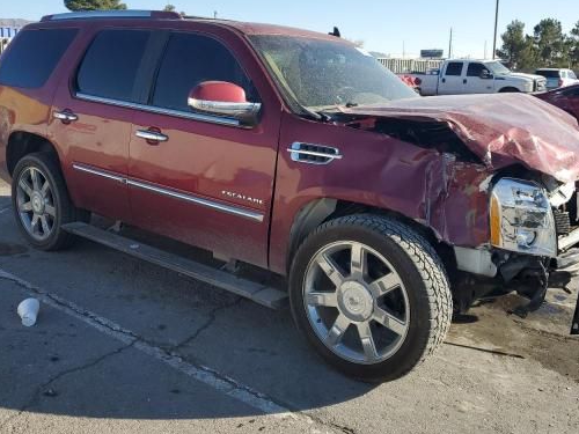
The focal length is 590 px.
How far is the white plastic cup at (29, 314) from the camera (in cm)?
380.7
